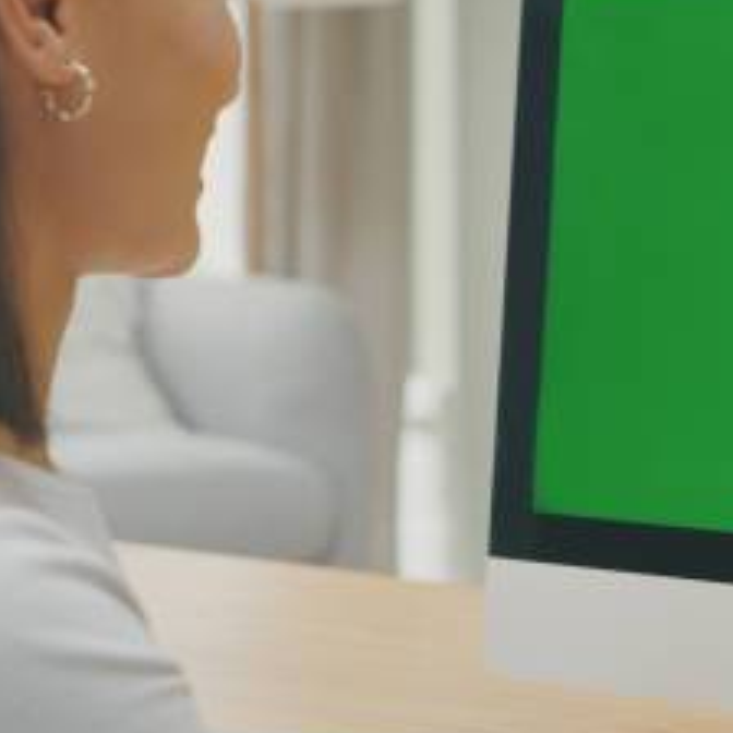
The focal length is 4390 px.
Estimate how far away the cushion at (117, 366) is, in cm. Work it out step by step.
Endpoints: (109, 276), (109, 431)
True size: about 22.4 cm
Size in pixels = 431 - 276 = 155 px
Depth = focal length * true size / size in pixels = 4390 * 22.4 / 155 = 634.4 cm
